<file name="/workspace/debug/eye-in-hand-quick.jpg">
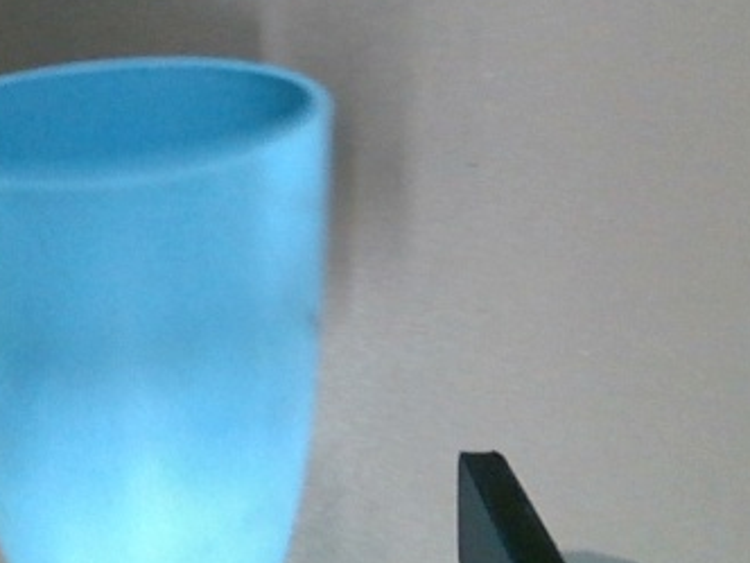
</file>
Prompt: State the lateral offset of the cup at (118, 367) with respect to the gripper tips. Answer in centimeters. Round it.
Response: Left: 1 centimetre.

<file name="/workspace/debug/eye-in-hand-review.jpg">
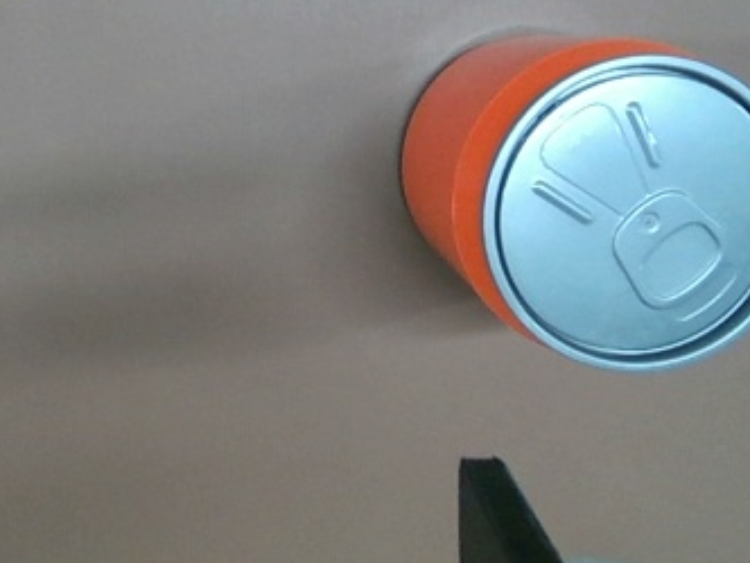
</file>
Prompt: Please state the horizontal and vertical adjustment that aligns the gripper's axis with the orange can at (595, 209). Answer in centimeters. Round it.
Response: Right: 18 centimetres; up: 0 centimetres.

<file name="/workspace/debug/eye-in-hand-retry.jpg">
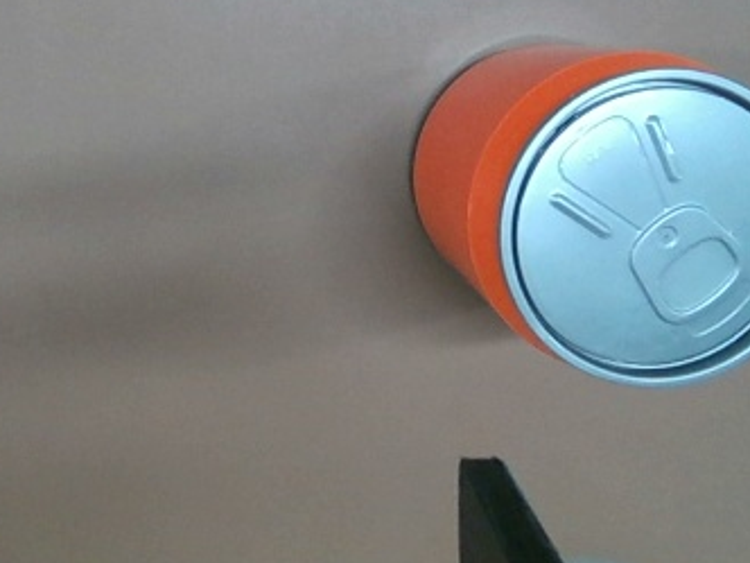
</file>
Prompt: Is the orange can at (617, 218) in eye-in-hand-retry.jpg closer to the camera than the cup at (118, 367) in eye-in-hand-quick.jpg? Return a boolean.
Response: False

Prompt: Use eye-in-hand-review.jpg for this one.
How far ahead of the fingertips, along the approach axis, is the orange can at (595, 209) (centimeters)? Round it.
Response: 28 centimetres.

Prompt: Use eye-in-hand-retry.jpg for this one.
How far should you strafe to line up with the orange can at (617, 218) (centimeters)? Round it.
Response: Right: 19 centimetres.

